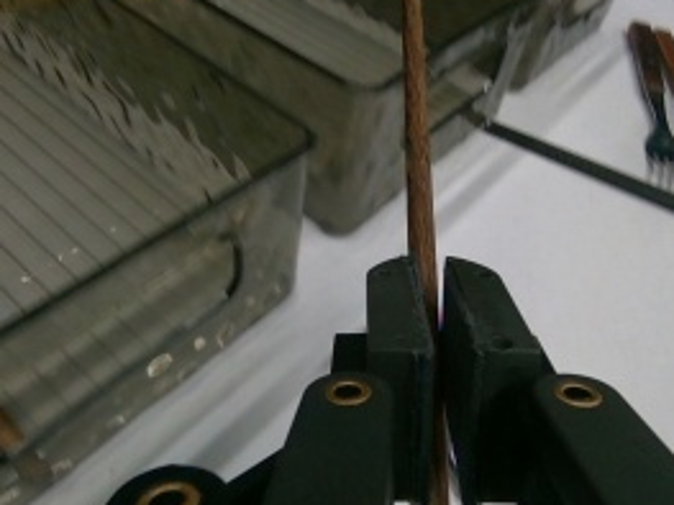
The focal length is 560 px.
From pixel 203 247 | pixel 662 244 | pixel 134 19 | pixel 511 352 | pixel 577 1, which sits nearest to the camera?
pixel 511 352

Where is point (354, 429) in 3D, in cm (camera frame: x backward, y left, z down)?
(-6.2, -0.2, 2.0)

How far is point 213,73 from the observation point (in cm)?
19.0

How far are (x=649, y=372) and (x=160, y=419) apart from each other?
7.61 inches

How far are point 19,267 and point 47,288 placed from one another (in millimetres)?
15

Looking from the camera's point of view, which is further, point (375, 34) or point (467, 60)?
point (375, 34)

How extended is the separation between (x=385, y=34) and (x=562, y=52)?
125mm

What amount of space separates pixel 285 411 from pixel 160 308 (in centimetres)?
6.3

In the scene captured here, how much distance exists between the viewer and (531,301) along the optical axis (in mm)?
240

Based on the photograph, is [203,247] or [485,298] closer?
[485,298]

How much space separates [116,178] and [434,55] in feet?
0.48

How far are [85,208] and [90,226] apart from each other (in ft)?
0.04

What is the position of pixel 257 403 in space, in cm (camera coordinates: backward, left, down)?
(-19.7, 2.8, 5.3)

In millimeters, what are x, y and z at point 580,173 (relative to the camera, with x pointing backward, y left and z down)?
(-302, -136, -44)

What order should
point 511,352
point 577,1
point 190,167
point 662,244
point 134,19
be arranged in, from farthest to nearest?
point 577,1
point 662,244
point 190,167
point 134,19
point 511,352

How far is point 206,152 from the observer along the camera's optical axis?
0.22 meters

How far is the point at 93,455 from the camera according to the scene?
17.9 cm

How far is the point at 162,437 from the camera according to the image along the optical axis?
7.29 inches

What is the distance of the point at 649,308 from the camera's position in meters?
0.24

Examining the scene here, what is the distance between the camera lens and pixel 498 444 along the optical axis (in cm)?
7.4

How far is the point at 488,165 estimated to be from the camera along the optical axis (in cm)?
29.7

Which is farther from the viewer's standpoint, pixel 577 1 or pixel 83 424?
pixel 577 1

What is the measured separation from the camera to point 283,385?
0.20 meters
